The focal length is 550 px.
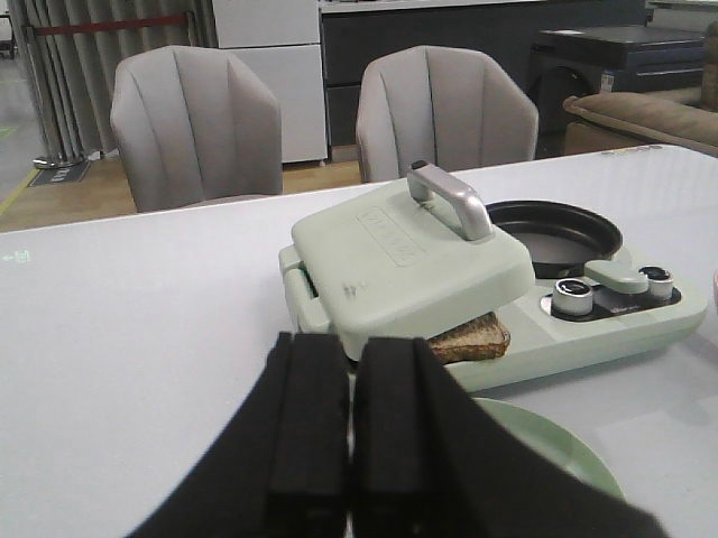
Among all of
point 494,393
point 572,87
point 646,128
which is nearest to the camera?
point 494,393

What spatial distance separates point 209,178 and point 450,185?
56.61 inches

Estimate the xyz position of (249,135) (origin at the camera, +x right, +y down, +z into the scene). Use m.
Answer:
(-0.347, -0.343, 1.733)

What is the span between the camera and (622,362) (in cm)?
51.5

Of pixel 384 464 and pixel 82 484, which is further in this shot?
pixel 82 484

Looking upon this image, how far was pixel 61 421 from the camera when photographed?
1.551 ft

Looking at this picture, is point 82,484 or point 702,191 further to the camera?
point 702,191

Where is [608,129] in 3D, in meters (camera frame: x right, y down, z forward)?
(0.811, -0.374, 1.808)

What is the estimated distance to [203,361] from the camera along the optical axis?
542 mm

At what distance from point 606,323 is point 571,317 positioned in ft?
0.092

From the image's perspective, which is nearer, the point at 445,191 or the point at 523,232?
the point at 445,191

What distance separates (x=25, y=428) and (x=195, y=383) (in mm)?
140

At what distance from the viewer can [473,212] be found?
1.481ft

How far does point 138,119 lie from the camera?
1.582m

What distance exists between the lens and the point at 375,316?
0.410 m

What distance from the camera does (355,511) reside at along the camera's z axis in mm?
82

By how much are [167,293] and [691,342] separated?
22.37 inches

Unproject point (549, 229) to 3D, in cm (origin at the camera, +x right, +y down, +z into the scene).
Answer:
(22.4, -1.8, 65.4)

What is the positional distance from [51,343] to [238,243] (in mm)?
273

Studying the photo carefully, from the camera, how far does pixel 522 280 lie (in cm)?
42.4

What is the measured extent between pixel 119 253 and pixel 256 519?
77.4cm

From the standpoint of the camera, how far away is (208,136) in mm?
1740

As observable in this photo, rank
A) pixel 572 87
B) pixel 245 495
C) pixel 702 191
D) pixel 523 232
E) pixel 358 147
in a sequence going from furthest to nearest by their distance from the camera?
1. pixel 572 87
2. pixel 358 147
3. pixel 702 191
4. pixel 523 232
5. pixel 245 495
